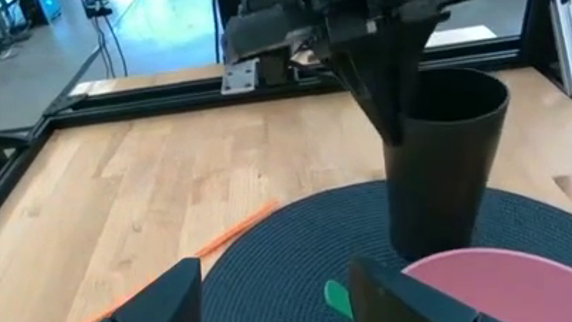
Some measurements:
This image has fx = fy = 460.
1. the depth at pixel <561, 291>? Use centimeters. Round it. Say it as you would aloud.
thirty centimetres
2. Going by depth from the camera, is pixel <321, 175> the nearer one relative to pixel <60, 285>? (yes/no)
no
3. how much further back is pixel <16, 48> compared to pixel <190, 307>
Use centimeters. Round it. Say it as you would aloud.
four hundred one centimetres
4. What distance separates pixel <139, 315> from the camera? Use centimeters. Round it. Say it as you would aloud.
seven centimetres
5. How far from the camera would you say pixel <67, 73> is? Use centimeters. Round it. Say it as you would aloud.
three hundred thirty-nine centimetres
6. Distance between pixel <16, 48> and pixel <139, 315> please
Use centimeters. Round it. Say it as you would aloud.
four hundred eighty-six centimetres
